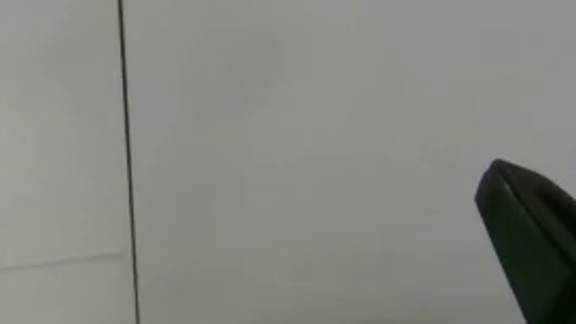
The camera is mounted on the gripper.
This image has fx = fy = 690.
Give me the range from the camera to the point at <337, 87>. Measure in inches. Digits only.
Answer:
16
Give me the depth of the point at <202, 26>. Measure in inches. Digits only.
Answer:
14
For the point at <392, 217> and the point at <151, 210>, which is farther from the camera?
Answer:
point at <392, 217>
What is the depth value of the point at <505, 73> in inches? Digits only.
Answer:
17
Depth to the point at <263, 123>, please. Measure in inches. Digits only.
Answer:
16
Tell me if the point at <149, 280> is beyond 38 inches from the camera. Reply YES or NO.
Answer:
NO
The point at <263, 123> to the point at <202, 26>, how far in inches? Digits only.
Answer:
3
